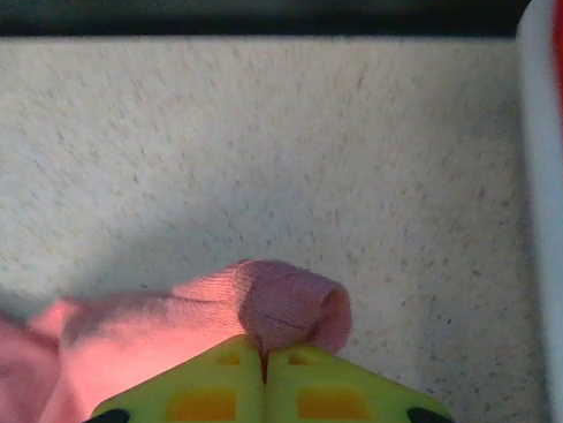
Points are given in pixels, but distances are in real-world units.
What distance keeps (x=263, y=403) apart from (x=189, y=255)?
0.729 feet

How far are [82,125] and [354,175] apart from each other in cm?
19.4

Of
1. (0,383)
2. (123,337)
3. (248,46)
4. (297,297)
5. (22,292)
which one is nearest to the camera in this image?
(297,297)

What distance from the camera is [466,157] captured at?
0.938ft

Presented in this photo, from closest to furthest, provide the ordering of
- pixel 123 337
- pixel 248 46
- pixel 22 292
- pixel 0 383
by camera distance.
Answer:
pixel 123 337, pixel 0 383, pixel 22 292, pixel 248 46

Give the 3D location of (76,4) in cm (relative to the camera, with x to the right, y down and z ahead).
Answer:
(-14.9, -15.1, 31.3)

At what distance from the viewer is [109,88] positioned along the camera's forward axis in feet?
1.053

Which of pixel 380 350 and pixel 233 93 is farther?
pixel 233 93

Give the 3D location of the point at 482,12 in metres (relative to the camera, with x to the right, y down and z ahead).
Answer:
(0.133, -0.132, 0.298)

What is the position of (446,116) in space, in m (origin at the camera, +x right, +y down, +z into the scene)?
(0.107, -0.061, 0.295)

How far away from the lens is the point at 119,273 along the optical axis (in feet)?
0.922

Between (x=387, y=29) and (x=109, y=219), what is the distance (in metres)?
0.233

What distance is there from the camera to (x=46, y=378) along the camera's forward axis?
0.255 metres

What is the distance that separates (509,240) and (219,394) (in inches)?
9.62

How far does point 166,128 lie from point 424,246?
18.5 cm

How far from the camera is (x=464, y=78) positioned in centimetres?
30.1

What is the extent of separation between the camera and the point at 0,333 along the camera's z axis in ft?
0.865

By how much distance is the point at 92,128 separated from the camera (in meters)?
0.312

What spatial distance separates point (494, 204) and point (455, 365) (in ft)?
0.319

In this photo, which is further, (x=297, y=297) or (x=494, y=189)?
(x=494, y=189)

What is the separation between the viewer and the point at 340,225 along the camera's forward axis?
280mm

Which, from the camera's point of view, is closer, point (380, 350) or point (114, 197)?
point (380, 350)

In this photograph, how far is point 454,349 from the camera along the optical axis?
0.255m
